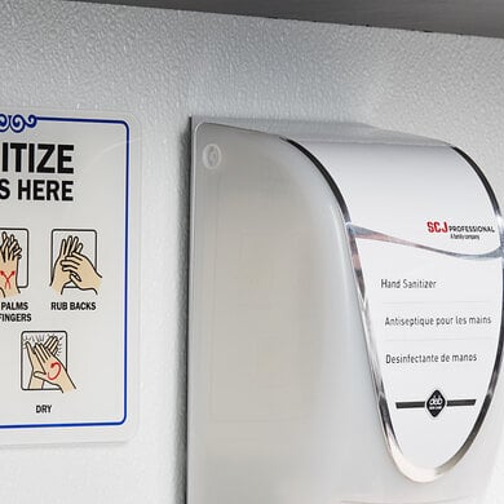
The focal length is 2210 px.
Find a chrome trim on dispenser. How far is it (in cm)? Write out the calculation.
Pixel: (368, 332)
Endpoints: (446, 146), (446, 469)
Span in the image = 469 − 146 = 323 px
Real span ≈ 15.4 cm
Depth = focal length × real span / span in the image = 2210 × 15.4 / 323 = 105.4 cm
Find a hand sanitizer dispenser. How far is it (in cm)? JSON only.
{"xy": [337, 353], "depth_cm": 104.3}
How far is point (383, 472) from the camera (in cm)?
105.3
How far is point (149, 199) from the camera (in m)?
1.104
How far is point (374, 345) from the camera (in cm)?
104.9
